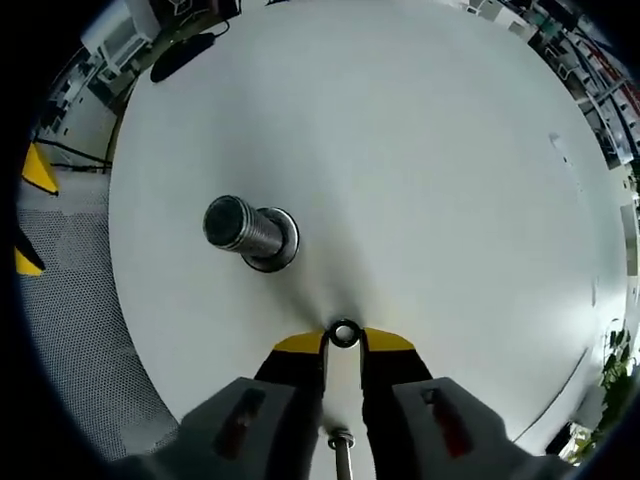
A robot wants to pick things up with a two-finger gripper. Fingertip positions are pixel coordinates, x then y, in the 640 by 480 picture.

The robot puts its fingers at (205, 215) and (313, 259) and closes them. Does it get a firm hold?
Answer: Yes

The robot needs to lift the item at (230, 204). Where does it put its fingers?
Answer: [[238, 298], [287, 179]]

